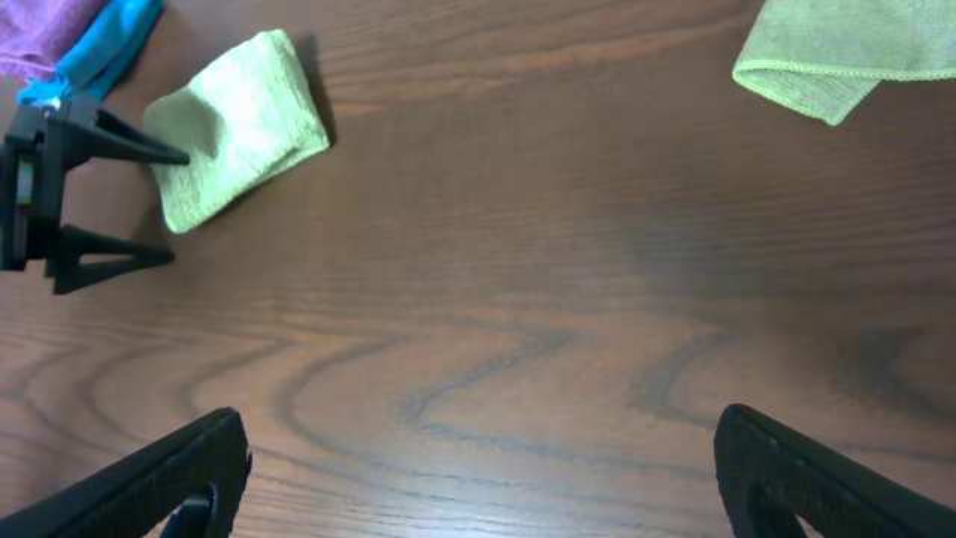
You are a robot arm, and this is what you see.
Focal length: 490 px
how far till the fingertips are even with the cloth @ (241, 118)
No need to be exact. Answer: 320 mm
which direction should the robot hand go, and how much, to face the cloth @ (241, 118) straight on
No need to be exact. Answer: left: 185 mm, then up: 20 mm
